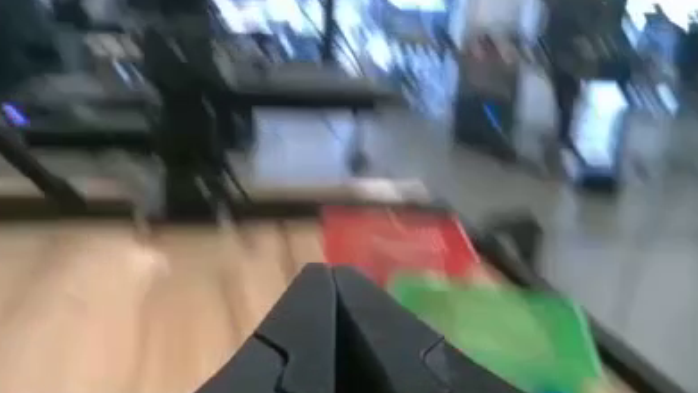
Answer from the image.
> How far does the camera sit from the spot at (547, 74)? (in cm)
454.9 cm
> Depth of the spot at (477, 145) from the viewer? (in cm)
477.2 cm
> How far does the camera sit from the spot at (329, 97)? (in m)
1.135 m
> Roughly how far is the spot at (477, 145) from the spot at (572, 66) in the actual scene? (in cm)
88.8 cm
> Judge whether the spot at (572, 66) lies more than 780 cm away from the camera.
No
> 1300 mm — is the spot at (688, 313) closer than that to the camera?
No
